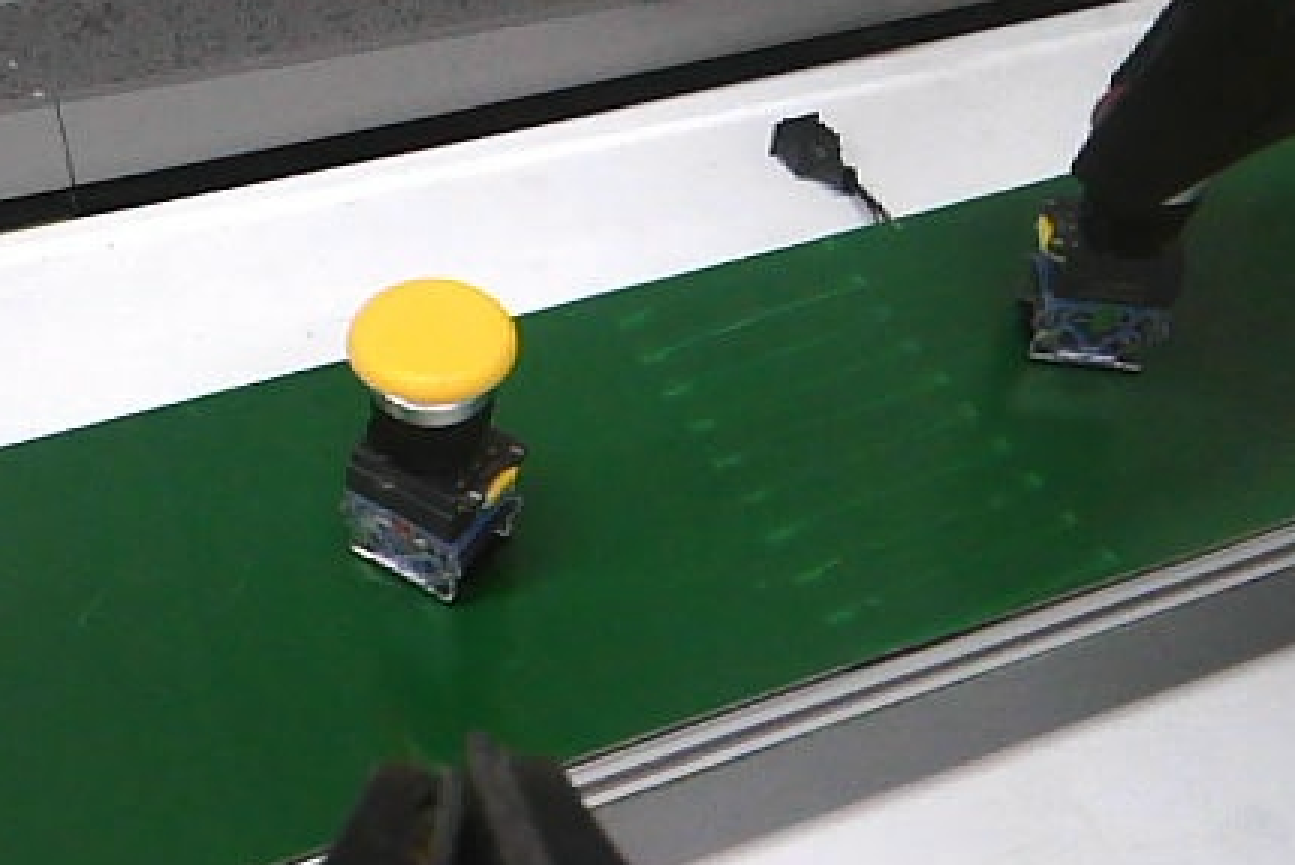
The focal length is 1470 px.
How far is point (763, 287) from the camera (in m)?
0.452
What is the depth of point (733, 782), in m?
0.377
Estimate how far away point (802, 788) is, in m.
0.396
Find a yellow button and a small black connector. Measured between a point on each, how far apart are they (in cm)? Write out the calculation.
Yellow button: pixel (435, 345), depth ≈ 31.0 cm
Small black connector: pixel (802, 137), depth ≈ 59.9 cm
Offset across the image ≈ 18.7 cm
Depth offset = 59.9 - 31.0 = 28.9 cm
Straight-line distance = sqrt(offset across the image^2 + depth offset^2) = sqrt(18.7^2 + 28.9^2) = 34.4 cm
